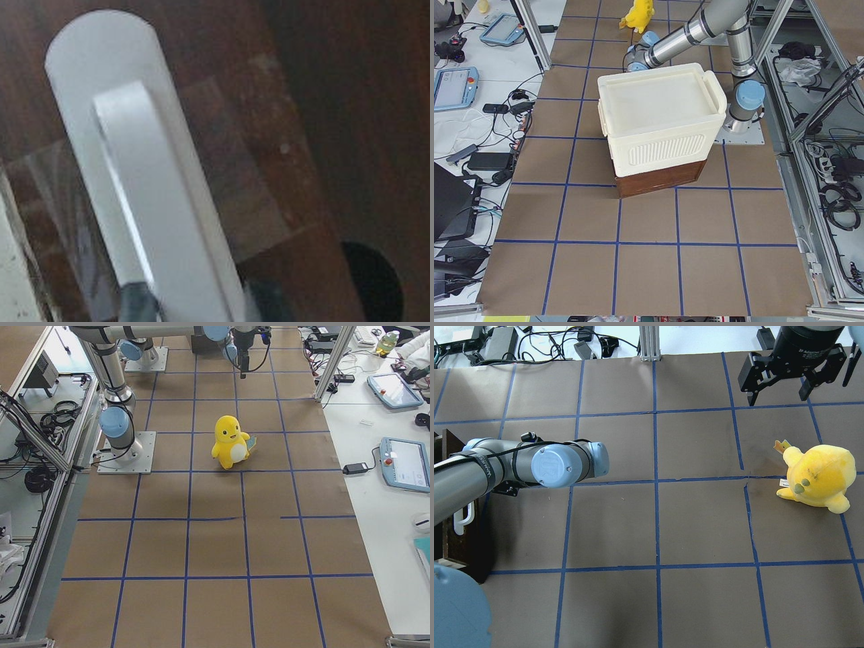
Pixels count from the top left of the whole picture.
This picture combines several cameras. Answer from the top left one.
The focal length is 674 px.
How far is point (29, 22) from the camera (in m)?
0.175
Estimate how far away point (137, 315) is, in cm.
13.4
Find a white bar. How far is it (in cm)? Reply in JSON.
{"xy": [158, 229], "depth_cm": 14.8}
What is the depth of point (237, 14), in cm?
18.6
